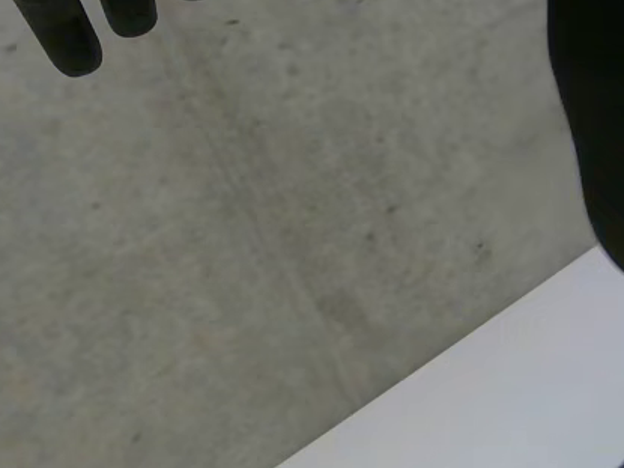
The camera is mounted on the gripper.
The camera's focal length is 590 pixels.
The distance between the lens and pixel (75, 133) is 57 cm.
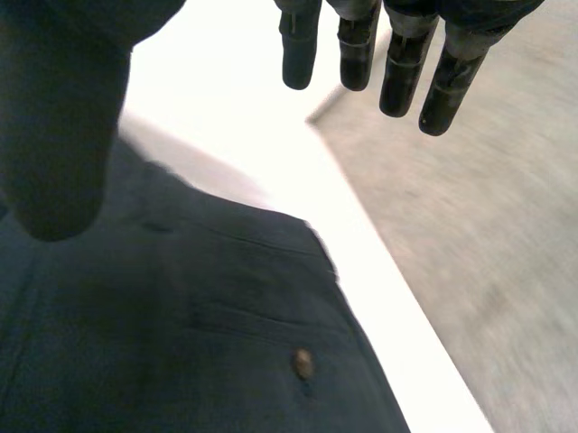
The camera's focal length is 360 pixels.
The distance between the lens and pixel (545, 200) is 53 cm.
